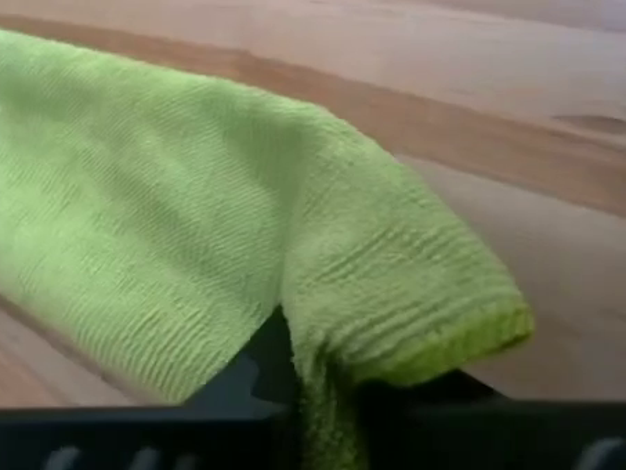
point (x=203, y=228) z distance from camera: 0.124 meters.
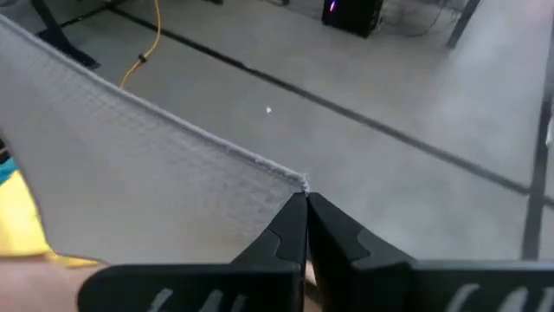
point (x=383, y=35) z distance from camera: 2.612 meters.
